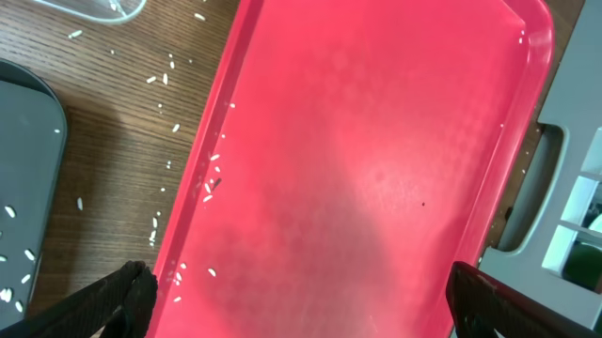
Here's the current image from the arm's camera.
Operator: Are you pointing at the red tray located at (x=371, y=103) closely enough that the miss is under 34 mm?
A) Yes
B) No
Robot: B
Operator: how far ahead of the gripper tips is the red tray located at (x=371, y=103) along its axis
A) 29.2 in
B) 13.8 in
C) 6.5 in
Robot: C
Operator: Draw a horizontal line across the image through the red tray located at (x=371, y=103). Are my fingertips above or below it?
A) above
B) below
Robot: B
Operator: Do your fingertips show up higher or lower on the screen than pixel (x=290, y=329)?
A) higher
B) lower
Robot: A
